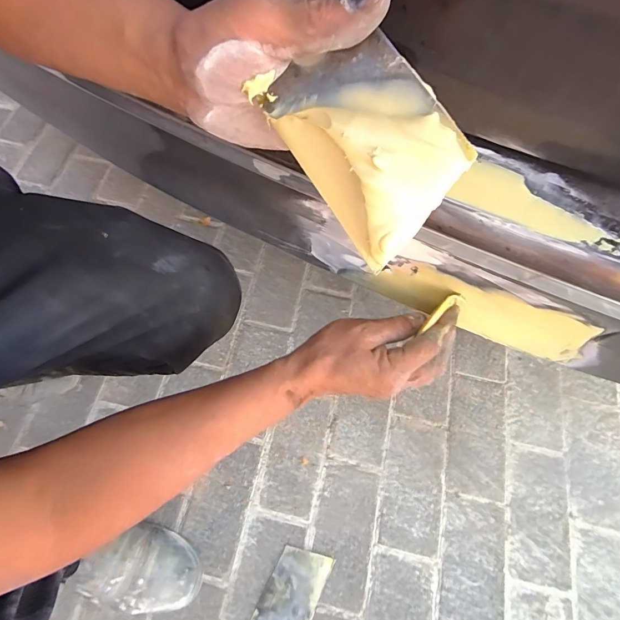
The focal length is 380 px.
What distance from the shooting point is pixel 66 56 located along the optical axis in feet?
0.866

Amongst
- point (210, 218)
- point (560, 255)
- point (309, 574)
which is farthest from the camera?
point (210, 218)

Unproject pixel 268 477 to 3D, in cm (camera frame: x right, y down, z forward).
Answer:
(-6.7, 26.9, 61.9)

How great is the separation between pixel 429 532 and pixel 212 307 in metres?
0.485

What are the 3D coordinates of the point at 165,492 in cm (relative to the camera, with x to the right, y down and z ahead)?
(-12.1, 15.2, 32.1)

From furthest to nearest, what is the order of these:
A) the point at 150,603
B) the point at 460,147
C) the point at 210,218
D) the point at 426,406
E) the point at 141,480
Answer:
the point at 210,218 → the point at 426,406 → the point at 150,603 → the point at 141,480 → the point at 460,147

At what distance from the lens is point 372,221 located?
19.3 centimetres

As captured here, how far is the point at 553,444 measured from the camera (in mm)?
659

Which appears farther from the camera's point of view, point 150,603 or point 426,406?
point 426,406

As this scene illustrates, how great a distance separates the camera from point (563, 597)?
22.94 inches

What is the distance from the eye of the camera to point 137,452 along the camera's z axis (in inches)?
12.13

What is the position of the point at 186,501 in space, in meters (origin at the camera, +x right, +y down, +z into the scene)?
(-0.194, 0.297, 0.598)

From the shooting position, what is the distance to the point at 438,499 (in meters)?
0.617

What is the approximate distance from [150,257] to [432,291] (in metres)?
0.303

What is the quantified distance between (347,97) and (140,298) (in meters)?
0.299

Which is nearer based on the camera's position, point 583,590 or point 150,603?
point 150,603

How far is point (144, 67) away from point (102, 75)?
0.155 ft

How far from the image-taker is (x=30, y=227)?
386mm

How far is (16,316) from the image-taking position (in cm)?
33.2

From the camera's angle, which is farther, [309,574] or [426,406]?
[426,406]

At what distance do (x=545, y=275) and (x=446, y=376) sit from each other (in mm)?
449

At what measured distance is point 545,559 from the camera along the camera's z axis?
0.597 m

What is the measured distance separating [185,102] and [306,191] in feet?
0.356
